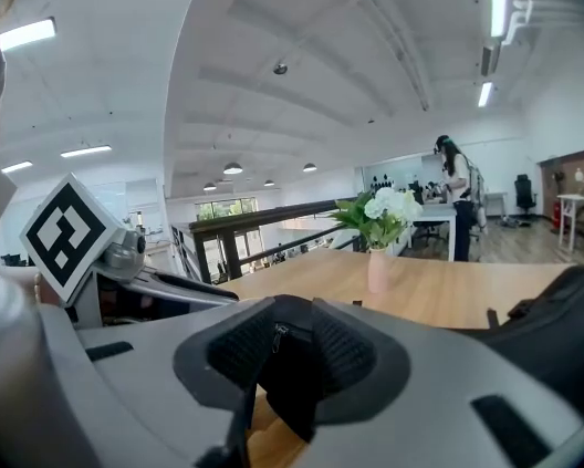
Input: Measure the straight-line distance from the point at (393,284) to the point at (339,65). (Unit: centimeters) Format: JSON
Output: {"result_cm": 377.6}
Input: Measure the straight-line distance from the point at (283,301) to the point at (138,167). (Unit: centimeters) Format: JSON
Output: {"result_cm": 543.2}
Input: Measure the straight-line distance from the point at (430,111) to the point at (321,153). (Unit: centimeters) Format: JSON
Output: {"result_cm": 401.8}
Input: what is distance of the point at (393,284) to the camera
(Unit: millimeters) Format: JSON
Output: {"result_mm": 453}
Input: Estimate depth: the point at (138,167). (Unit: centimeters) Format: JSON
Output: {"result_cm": 330.1}
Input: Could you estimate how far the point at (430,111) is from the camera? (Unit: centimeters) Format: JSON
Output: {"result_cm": 315.7}
